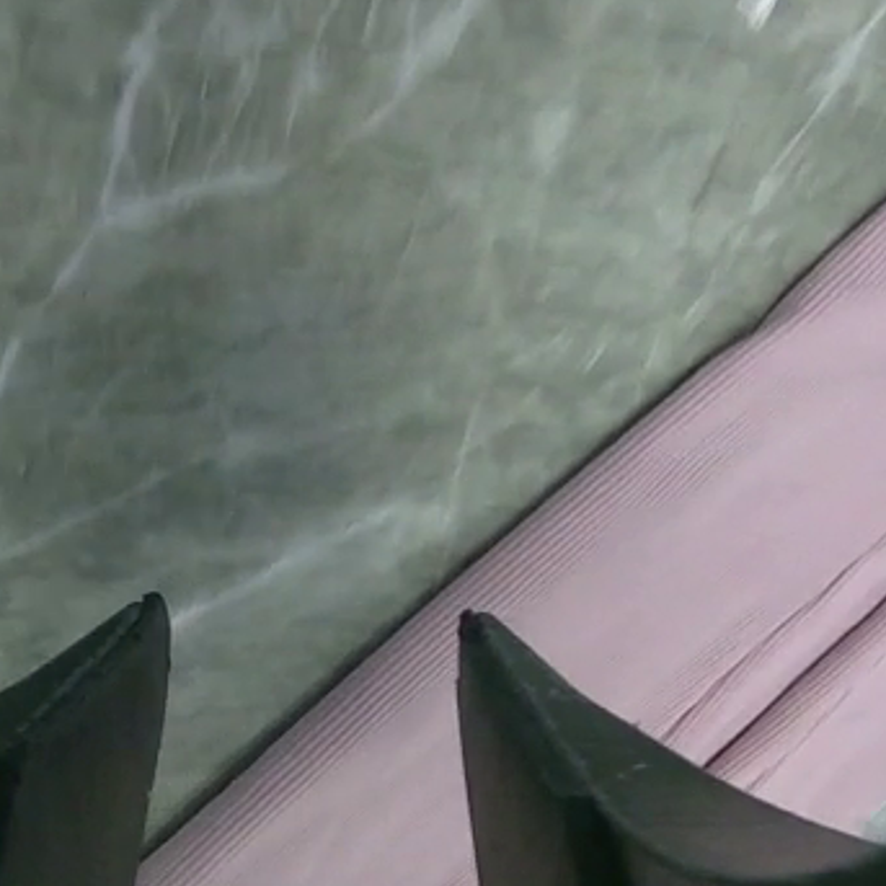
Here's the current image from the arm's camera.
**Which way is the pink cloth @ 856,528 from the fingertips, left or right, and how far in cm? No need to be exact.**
Right by 14 cm.

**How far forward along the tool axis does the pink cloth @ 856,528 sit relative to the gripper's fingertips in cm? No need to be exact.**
~8 cm.

